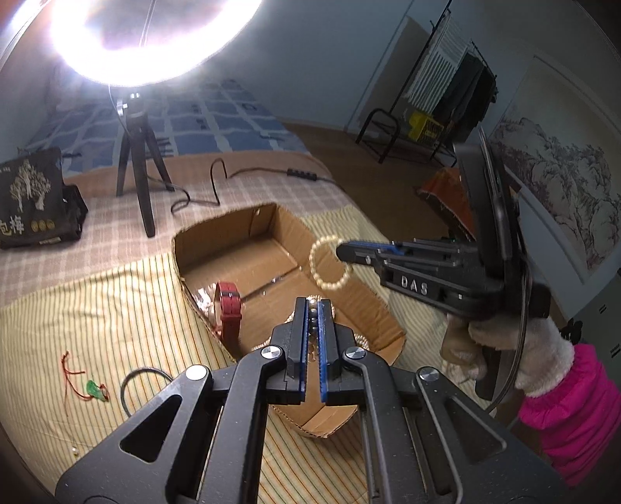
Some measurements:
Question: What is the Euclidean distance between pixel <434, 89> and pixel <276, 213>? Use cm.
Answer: Straight line: 206.1 centimeters.

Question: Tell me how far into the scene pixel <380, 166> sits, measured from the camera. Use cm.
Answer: That's 175.9 centimeters.

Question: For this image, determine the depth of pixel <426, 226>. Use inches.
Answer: Roughly 53.7 inches.

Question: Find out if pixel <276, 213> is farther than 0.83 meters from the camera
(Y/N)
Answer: N

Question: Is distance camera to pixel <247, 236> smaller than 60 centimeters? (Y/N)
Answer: Y

